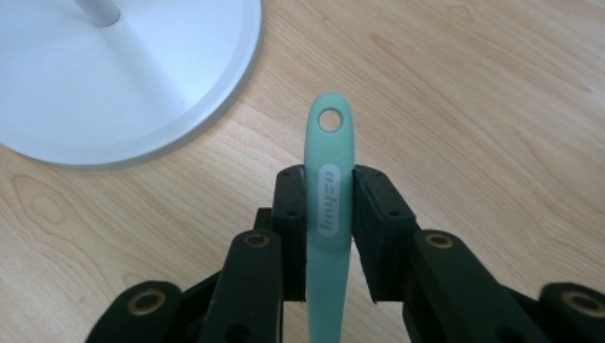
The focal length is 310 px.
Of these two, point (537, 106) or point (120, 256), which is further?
point (537, 106)

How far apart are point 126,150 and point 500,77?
25.0cm

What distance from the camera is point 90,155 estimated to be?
0.187 metres

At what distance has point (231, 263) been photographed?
62mm

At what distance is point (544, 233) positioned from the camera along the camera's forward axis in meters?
0.188

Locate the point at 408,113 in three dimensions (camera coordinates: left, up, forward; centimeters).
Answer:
(-7.1, 3.8, 20.6)

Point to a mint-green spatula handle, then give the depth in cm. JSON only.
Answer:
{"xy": [328, 179], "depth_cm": 10.1}

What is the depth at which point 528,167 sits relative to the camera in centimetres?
19.8

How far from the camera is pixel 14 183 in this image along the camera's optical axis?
19.2 cm

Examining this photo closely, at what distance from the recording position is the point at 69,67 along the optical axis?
0.201 meters

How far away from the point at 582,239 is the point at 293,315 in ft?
0.593

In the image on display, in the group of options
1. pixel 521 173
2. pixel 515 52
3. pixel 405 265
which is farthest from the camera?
pixel 515 52

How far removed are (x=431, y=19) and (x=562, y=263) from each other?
181mm

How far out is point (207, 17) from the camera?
0.209 m

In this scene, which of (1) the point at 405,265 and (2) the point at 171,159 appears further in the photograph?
(2) the point at 171,159

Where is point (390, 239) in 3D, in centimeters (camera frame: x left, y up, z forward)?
(-2.1, -1.6, 7.5)

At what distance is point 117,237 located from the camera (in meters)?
0.185

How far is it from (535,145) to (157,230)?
9.70 inches
